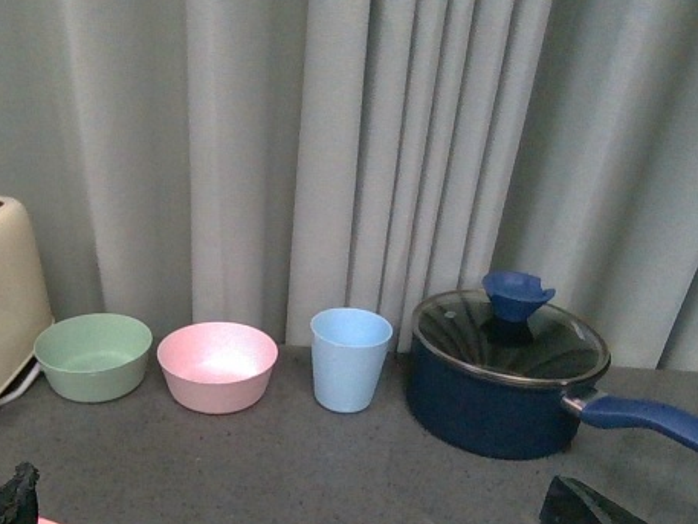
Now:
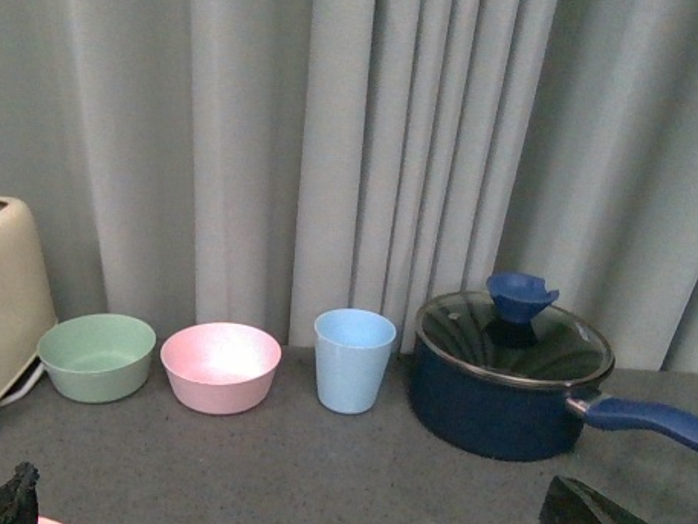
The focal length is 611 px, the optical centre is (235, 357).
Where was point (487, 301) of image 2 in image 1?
[484, 300]
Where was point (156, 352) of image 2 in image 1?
[152, 351]
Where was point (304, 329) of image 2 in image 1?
[301, 328]
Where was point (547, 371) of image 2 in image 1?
[543, 370]
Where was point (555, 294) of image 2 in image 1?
[551, 292]
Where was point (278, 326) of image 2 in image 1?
[275, 325]
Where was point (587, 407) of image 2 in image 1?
[583, 405]
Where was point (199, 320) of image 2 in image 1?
[195, 319]
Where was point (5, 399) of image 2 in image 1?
[1, 399]
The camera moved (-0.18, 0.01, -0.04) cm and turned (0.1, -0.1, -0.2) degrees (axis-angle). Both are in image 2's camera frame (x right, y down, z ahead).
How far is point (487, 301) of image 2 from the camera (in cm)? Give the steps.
Same point in image 1: (484, 300)
Lens distortion: small
Without the rotation = (484, 300) rotated by (-0.1, 0.1, 0.2) degrees = (485, 302)
Parallax in x = 485 − 487 = -2 px, too small to triangulate
Estimated depth ≈ 58.8 cm
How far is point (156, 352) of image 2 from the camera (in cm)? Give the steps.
Same point in image 1: (152, 351)
Lens distortion: small
Without the rotation = (152, 351) rotated by (-0.1, 0.1, 0.2) degrees = (153, 352)
Parallax in x = 153 − 156 = -3 px, too small to triangulate
Estimated depth ≈ 67.1 cm
